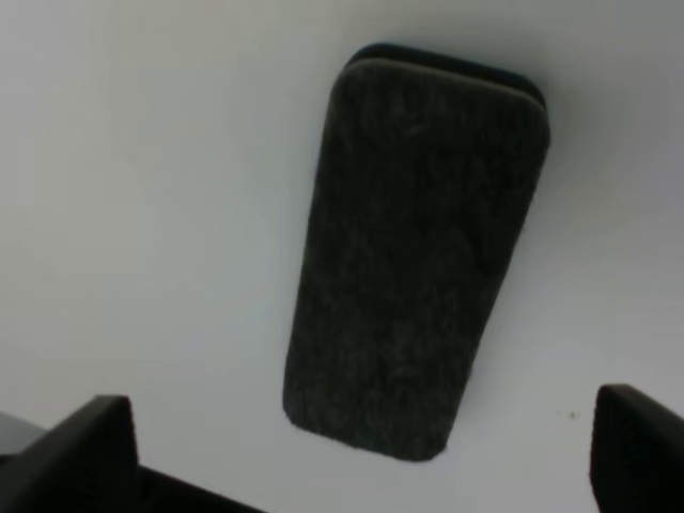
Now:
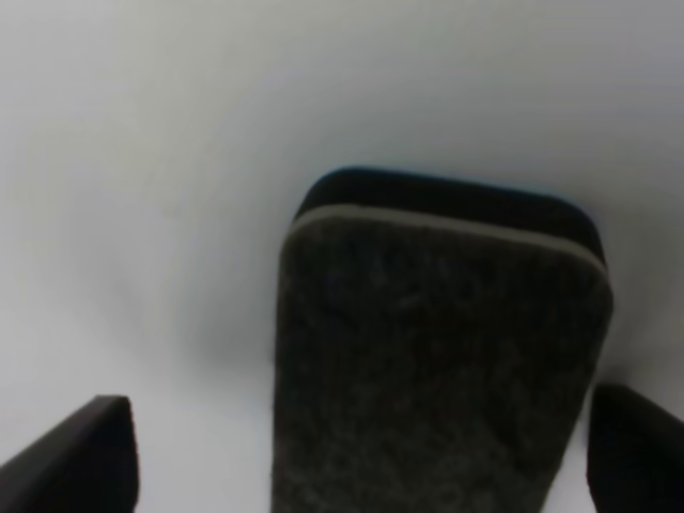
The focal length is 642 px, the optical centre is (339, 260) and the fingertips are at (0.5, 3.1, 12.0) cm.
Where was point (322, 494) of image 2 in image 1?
[335, 295]
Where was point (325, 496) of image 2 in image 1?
[338, 297]
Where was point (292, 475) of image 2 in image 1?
[316, 277]
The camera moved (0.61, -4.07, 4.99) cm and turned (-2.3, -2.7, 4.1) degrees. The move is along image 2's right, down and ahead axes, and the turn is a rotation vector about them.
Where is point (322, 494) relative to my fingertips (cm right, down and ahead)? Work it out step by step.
Match in image 1: (335, 295)
Lens distortion: small
Without the rotation = (335, 295) rotated by (2.3, 2.7, -4.1) degrees = (367, 268)
Parallax in y = 268 - 494 = -226 px
Pixels from centre = 268 - 260 = 8 px
Depth = (focal length × move down - pixels from centre × move ahead) / parallax = (642 × (-4.07) - 8 × 4.99) / (-226) = (-2612.94 - 39.92) / (-226) = -2652.86 / (-226) = 11.7 cm
Right of the camera = (x - centre x) × depth / focal length = (322 - 339) × 11.7 / 642 = -0.3 cm
Down from the camera = (y - centre y) × depth / focal length = (494 - 260) × 11.7 / 642 = 4.3 cm
From the fingertips = (right, down, depth) - fingertips = (-0.3, 4.3, 11.7) - (0.5, 3.1, 12.0) = (-0.8, 1.2, -0.3) cm
Between the fingers? yes
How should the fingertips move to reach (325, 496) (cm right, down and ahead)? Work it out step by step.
Match in image 1: (338, 297)
Lens distortion: small
Without the rotation = (338, 297) rotated by (2.3, 2.7, -4.1) degrees = (370, 270)
Parallax in y = 270 - 496 = -226 px
Pixels from centre = 270 - 260 = 10 px
Depth = (focal length × move down - pixels from centre × move ahead) / parallax = (642 × (-4.07) - 10 × 4.99) / (-226) = (-2612.94 - 49.9) / (-226) = -2662.84 / (-226) = 11.8 cm
Right of the camera = (x - centre x) × depth / focal length = (325 - 339) × 11.8 / 642 = -0.3 cm
Down from the camera = (y - centre y) × depth / focal length = (496 - 260) × 11.8 / 642 = 4.3 cm
From the fingertips = (right, down, depth) - fingertips = (-0.3, 4.3, 11.8) - (0.5, 3.1, 12.0) = (-0.8, 1.2, -0.2) cm
Between the fingers? maybe
